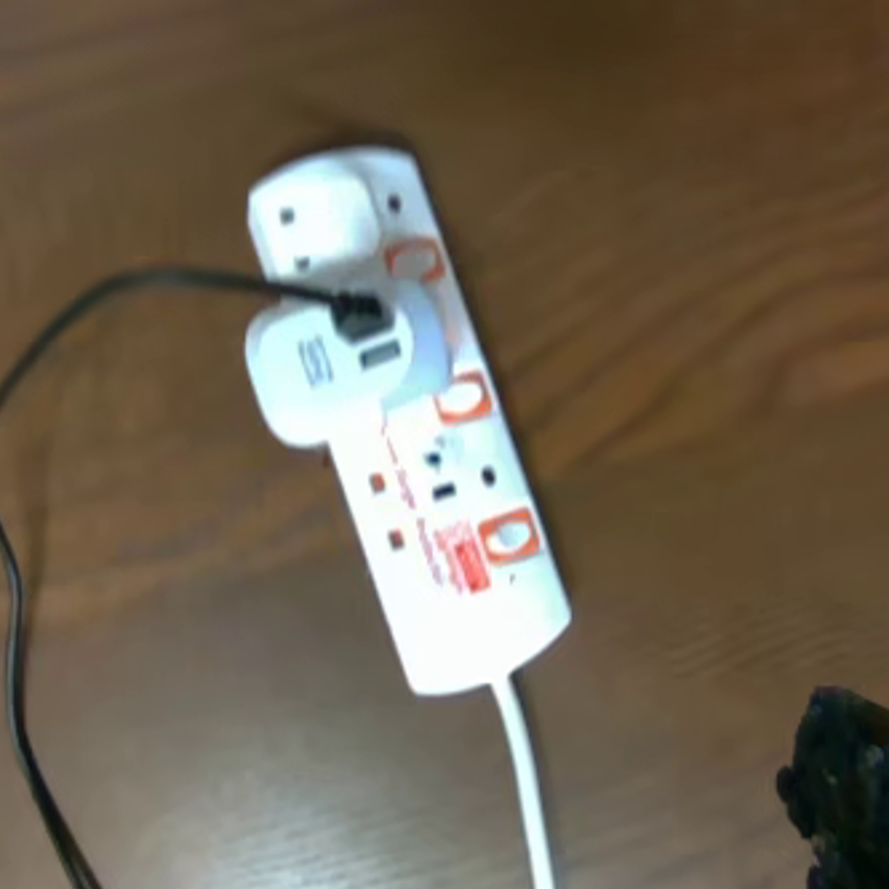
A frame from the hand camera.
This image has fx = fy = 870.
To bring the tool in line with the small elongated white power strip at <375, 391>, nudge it right.
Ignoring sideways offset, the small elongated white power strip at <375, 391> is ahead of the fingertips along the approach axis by 20 cm.
